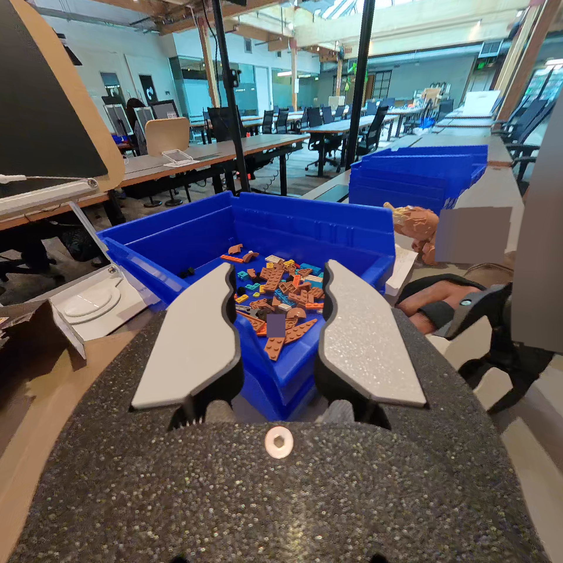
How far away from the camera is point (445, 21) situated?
15.192ft

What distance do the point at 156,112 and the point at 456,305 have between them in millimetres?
2755

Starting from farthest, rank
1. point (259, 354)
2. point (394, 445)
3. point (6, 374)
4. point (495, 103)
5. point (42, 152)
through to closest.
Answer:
1. point (495, 103)
2. point (42, 152)
3. point (6, 374)
4. point (259, 354)
5. point (394, 445)

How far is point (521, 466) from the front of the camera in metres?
0.194

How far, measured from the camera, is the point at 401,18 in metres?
4.782

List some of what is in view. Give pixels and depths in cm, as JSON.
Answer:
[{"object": "white sheet", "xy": [402, 265], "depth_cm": 37.4}, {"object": "white tray", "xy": [91, 301], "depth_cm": 36.9}, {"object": "blue bin", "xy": [304, 213], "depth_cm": 32.3}]

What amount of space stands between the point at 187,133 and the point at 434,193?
5.988 feet

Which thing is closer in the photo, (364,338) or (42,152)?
(364,338)

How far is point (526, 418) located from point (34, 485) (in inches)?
17.07

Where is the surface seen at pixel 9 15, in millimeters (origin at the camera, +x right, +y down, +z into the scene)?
(-336, -328, 292)

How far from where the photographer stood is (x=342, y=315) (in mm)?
89

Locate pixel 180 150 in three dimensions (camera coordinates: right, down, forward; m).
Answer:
(-0.777, -1.008, 1.818)

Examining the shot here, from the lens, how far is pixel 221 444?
0.162ft

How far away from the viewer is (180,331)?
0.269 ft

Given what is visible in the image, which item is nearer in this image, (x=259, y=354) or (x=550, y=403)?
(x=259, y=354)

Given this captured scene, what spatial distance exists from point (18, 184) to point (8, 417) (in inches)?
10.83

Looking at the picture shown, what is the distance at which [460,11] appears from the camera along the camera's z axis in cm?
448.6

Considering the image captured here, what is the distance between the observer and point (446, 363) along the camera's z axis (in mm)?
71
